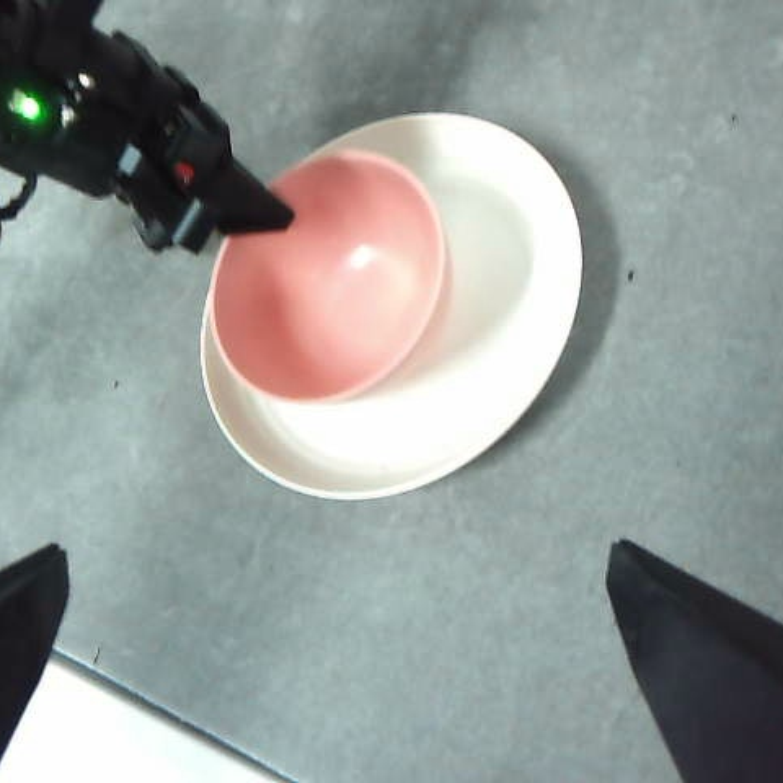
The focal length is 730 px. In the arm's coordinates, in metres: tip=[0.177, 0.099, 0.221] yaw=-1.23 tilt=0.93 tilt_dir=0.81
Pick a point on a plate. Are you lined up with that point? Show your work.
Plate: pixel (488, 312)
Where the gripper would land if it went straight down: (607, 659)
Gap right in the picture: about -0.030 m
Gap up in the picture: about 0.155 m
Picture right, in the arm's axes = (cos(yaw), sin(yaw)) = (cos(-1.23), sin(-1.23)) = (0.334, -0.942)
Picture up, in the arm's axes = (-sin(yaw), cos(yaw)) = (0.942, 0.334)
Move = gap right * picture right + gap up * picture up = -0.030 * (0.334, -0.942) + 0.155 * (0.942, 0.334) = (0.136, 0.080) m
Target = tip + move = (0.177, 0.099) + (0.136, 0.080) = (0.313, 0.179) m
Length of the move = sqrt(0.136^2 + 0.080^2) = 0.158 m
Lined up (within 0.02 m)? 0.158 >= 0.02, so no
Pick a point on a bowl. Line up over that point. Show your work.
Bowl: pixel (327, 278)
Where the gripper would land if it went straight down: (607, 659)
Gap right in the picture: about -0.111 m
Gap up in the picture: about 0.192 m
Picture right, in the arm's axes = (cos(yaw), sin(yaw)) = (cos(-1.23), sin(-1.23)) = (0.334, -0.942)
Picture up, in the arm's axes = (-sin(yaw), cos(yaw)) = (0.942, 0.334)
Move = gap right * picture right + gap up * picture up = -0.111 * (0.334, -0.942) + 0.192 * (0.942, 0.334) = (0.144, 0.169) m
Target = tip + move = (0.177, 0.099) + (0.144, 0.169) = (0.321, 0.268) m
Length of the move = sqrt(0.144^2 + 0.169^2) = 0.222 m
Lined up before the move (within 0.02 m)? 0.222 >= 0.02, so no
